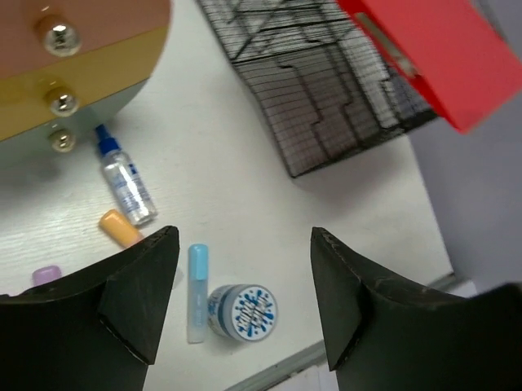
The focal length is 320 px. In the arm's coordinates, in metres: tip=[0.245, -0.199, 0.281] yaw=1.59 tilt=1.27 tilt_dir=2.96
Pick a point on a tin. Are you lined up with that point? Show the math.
Tin: at (242, 313)
Spot straight below the gripper: (127, 276)
Error right in the image ≈ 0.113 m
Error up in the image ≈ -0.038 m
Image right, in the arm's axes = (cos(yaw), sin(yaw)) = (cos(1.59), sin(1.59)) = (-0.019, 1.000)
Image up, in the arm's axes = (-sin(yaw), cos(yaw)) = (-1.000, -0.019)
Move = error right × image right + error up × image up = 0.113 × (-0.019, 1.000) + (-0.038) × (-1.000, -0.019) = (0.036, 0.114) m
New position = tip + move = (0.245, -0.199) + (0.036, 0.114) = (0.281, -0.085) m
Distance to move = √(0.036² + 0.114²) = 0.120 m
Lined up (within 0.02 m)? 0.120 ≥ 0.02, so no
